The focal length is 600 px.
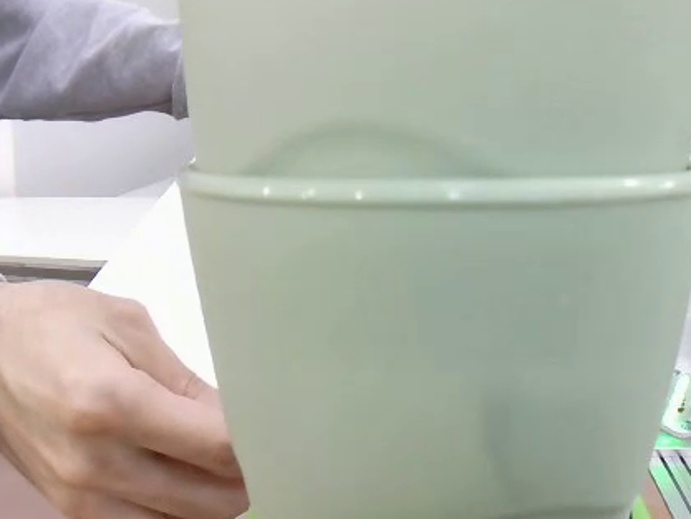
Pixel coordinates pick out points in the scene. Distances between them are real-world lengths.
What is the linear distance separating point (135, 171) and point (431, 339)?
8.966 ft

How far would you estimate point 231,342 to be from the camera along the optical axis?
0.076 m

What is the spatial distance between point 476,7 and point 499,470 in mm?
52

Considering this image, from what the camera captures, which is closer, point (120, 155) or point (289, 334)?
point (289, 334)

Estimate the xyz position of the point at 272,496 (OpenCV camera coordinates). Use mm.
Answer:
(-11, 34, 82)

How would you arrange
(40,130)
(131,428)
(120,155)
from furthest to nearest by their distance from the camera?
1. (120,155)
2. (40,130)
3. (131,428)

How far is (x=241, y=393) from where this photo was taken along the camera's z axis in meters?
0.078

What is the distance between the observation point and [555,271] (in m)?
0.060

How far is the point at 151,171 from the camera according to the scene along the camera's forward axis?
275.3 cm

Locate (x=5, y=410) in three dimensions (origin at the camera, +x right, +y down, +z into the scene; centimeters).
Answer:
(-12.4, 5.2, 18.9)

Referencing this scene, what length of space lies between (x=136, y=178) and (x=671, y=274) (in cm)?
275.2

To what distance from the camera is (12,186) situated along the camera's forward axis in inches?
70.91

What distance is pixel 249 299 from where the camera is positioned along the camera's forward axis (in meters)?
0.070

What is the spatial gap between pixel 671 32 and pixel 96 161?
249.4 cm

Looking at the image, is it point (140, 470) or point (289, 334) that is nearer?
point (289, 334)

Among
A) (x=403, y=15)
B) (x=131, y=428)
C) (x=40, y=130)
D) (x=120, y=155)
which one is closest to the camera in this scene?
(x=403, y=15)

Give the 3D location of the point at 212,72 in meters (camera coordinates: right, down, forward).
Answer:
(-0.015, -0.021, 0.066)

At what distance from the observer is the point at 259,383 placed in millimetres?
74

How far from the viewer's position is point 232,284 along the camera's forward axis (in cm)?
7.1

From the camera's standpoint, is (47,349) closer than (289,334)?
No

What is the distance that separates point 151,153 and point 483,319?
2899 millimetres

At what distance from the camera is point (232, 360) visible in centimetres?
7.7

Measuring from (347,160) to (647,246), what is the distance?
0.035 metres
